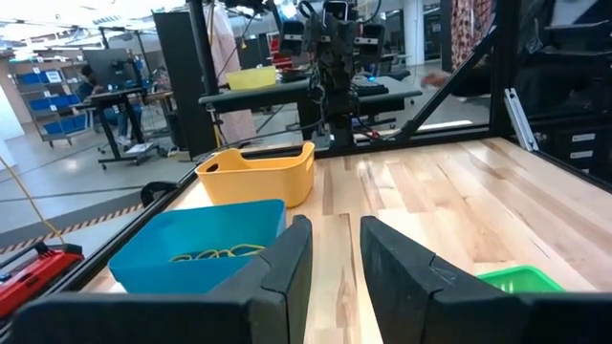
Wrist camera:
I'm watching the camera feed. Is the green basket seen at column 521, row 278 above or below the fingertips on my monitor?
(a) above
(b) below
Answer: (b) below
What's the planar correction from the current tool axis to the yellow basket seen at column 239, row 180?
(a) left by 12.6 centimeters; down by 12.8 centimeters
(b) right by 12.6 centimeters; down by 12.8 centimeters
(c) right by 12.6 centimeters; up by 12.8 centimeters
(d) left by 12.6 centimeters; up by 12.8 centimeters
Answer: (a) left by 12.6 centimeters; down by 12.8 centimeters
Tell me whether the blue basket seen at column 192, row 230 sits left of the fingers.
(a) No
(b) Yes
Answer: (b) Yes
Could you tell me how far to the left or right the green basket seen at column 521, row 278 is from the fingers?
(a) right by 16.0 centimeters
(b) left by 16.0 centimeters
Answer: (a) right by 16.0 centimeters
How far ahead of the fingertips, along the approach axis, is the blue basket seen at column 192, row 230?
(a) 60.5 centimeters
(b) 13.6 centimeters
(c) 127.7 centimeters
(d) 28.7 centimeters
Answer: (d) 28.7 centimeters
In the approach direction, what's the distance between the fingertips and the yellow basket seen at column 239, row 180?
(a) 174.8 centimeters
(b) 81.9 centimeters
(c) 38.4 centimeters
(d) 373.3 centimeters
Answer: (c) 38.4 centimeters
